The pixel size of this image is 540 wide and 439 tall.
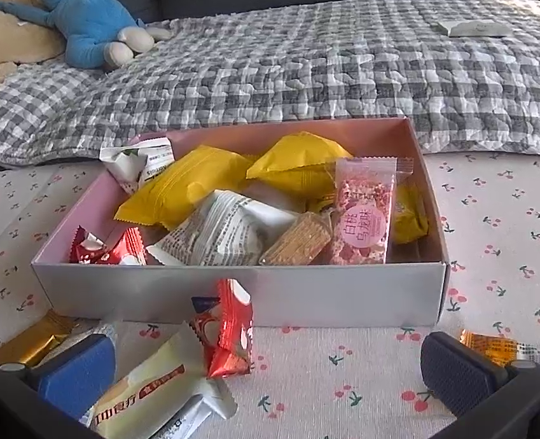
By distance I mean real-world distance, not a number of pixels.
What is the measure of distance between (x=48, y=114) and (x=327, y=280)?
1.742 ft

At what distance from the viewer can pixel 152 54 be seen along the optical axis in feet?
2.275

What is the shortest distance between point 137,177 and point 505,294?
0.290 meters

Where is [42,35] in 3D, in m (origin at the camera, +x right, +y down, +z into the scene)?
(-0.445, -0.364, 0.806)

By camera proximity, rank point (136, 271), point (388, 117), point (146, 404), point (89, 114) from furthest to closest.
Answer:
1. point (89, 114)
2. point (388, 117)
3. point (136, 271)
4. point (146, 404)

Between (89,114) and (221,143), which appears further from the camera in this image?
(89,114)

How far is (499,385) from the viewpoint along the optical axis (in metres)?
0.083

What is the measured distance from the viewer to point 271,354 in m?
0.253

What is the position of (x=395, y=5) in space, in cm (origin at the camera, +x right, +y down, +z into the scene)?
(21.2, -36.0, 72.0)

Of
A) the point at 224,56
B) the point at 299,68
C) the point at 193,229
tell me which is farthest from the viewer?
the point at 224,56

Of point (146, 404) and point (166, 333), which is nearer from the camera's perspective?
point (146, 404)

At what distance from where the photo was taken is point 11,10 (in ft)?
2.709

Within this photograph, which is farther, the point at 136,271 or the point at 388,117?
the point at 388,117

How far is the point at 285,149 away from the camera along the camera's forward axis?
321mm

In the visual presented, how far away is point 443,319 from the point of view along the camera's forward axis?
0.255m

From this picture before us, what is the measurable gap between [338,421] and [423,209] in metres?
0.150

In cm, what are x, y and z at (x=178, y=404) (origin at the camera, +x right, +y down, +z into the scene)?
(-4.2, 8.5, 20.5)

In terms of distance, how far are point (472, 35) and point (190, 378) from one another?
47.3 centimetres

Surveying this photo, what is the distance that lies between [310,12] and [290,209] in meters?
0.569

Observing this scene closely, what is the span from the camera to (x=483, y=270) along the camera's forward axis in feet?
0.930

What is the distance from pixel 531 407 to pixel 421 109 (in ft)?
1.240

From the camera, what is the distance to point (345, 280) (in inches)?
9.51

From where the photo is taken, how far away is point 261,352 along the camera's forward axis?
0.838ft
